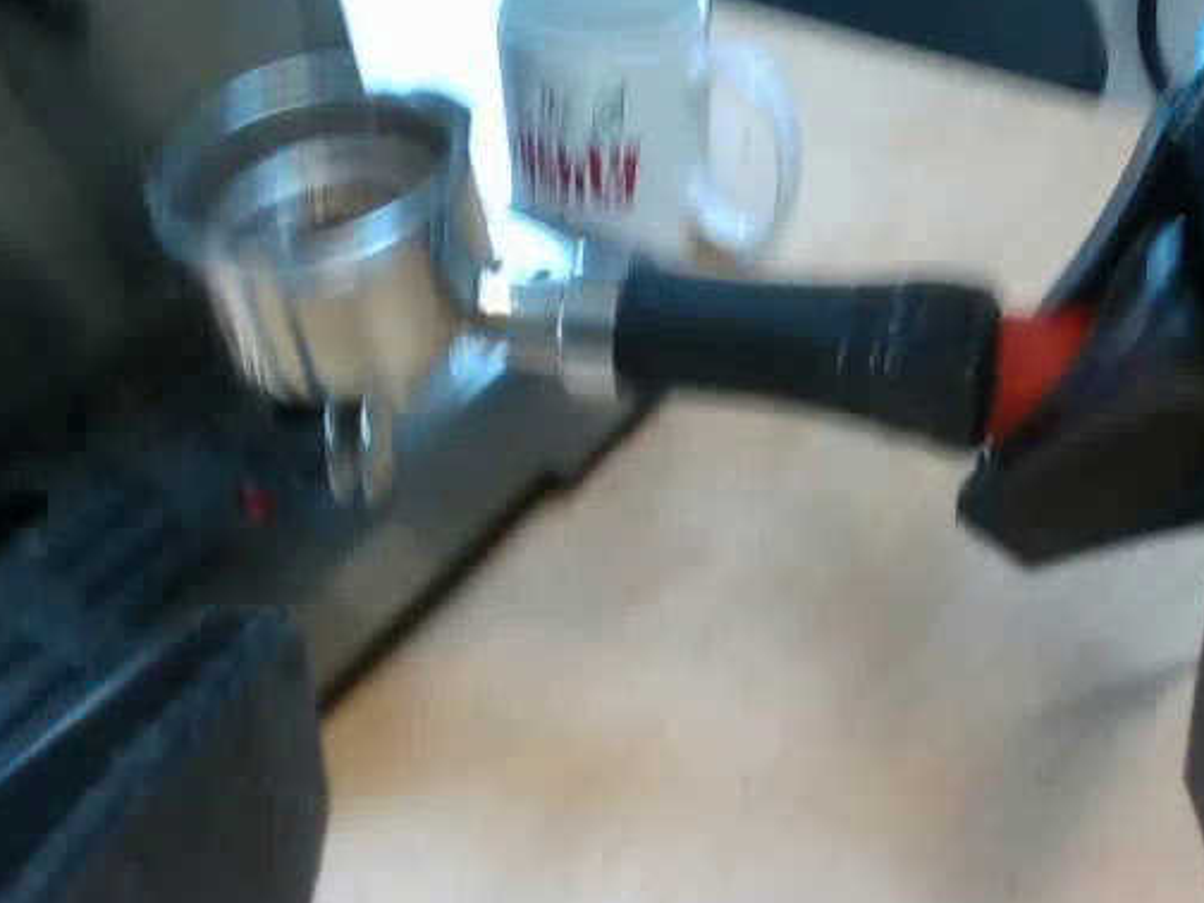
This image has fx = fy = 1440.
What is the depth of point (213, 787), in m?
0.098
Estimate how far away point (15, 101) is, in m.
0.403
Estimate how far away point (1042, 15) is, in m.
1.133
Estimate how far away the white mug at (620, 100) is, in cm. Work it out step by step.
Physical span ~ 10.7 cm
Endpoints: (505, 100), (789, 100)
Span in pixels = 789 - 505 = 284 px
Depth = focal length * physical span / span in pixels = 1440 * 10.7 / 284 = 54.3 cm
